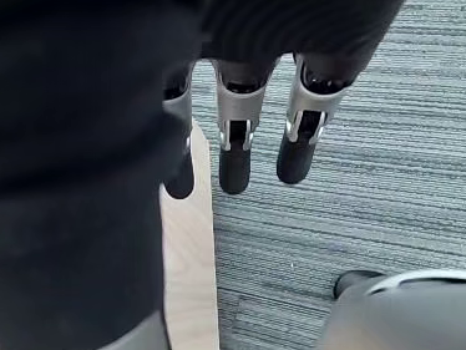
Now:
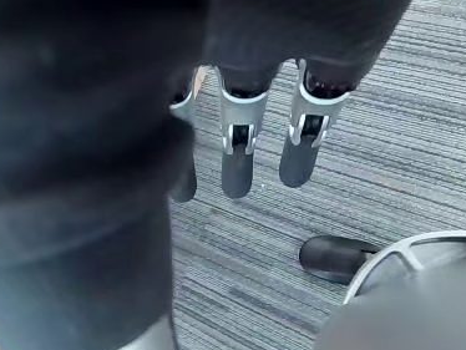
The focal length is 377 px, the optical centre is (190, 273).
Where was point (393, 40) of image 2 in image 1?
[401, 103]
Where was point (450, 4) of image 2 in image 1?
[451, 65]
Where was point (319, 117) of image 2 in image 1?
on the gripper
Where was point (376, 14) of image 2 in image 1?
on the gripper
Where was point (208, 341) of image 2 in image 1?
out of view
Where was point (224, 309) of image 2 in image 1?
out of view
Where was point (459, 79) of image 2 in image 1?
out of view
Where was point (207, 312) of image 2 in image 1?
out of view
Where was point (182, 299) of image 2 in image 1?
out of view
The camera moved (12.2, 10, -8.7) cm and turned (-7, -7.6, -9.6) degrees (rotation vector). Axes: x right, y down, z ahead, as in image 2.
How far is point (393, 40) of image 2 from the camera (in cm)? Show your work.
Same point in image 1: (401, 103)
Lens distortion: small
With the camera's turn undone = (401, 103) rotated by (7, 7.6, 9.6) degrees = (524, 73)
Parallax in x = 524 − 393 = 131 px
Pixels from centre = 524 − 190 = 334 px
Depth = (focal length × move right − pixels from centre × move ahead) ÷ parallax = (377 × 12.2 − 334 × (-8.7)) ÷ 131 = (4599.4 − (-2905.8)) ÷ 131 = 7505.2 ÷ 131 = 57.3 cm
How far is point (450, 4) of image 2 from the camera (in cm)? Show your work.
Same point in image 1: (451, 65)
Lens distortion: small
With the camera's turn undone = (451, 65) rotated by (7, 7.6, 9.6) degrees = (603, 32)
Parallax in x = 603 − 450 = 153 px
Pixels from centre = 603 − 190 = 413 px
Depth = (focal length × move right − pixels from centre × move ahead) ÷ parallax = (377 × 12.2 − 413 × (-8.7)) ÷ 153 = (4599.4 − (-3593.1)) ÷ 153 = 8192.5 ÷ 153 = 53.5 cm
